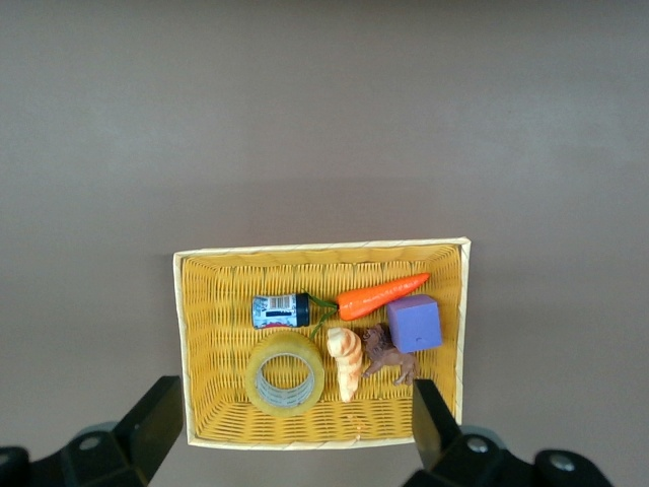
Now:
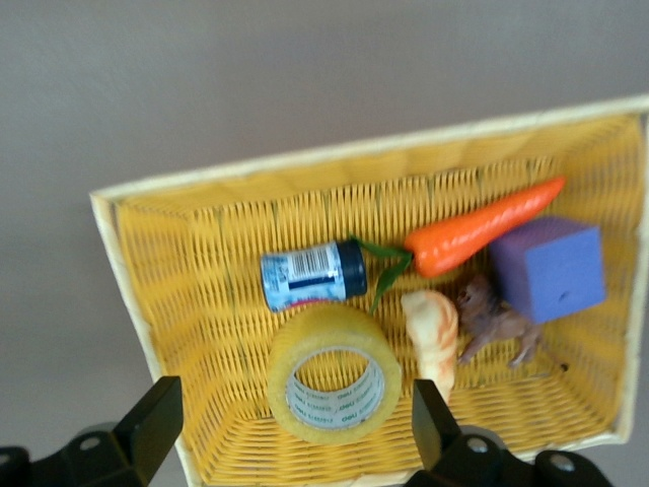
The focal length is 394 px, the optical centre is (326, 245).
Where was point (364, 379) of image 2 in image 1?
[305, 382]
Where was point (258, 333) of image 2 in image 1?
[244, 343]
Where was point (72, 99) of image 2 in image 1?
[167, 200]
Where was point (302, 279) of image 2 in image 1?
[274, 311]
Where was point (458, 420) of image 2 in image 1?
[361, 417]
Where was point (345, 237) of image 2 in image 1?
[302, 292]
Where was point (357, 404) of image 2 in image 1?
[298, 395]
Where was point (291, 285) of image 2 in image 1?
[267, 314]
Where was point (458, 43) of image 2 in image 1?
[374, 195]
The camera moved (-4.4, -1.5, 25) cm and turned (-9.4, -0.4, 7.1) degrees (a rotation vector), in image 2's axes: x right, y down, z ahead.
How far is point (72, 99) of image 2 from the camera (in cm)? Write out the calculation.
Match in image 1: (167, 200)
Lens distortion: small
Without the rotation = (167, 200) rotated by (9.4, 0.4, -7.1) degrees = (157, 154)
Shift in x = 157 - 72 = 85 px
Pixels from centre = 157 - 326 = -169 px
Depth = (focal length × move right - pixels from centre × move ahead) / shift = (394 × (-4.4) - (-169) × 25) / 85 = (-1733.6 - (-4225)) / 85 = 2491.4 / 85 = 29.3 cm
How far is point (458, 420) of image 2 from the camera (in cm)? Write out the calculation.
Match in image 1: (361, 417)
Lens distortion: small
Without the rotation = (361, 417) rotated by (9.4, 0.4, -7.1) degrees = (378, 339)
Shift in y = 339 - 420 = -81 px
Pixels from centre = 339 - 245 = 94 px
Depth = (focal length × move down - pixels from centre × move ahead) / shift = (394 × (-1.5) - 94 × 25) / (-81) = (-591 - 2350) / (-81) = -2941 / (-81) = 36.3 cm
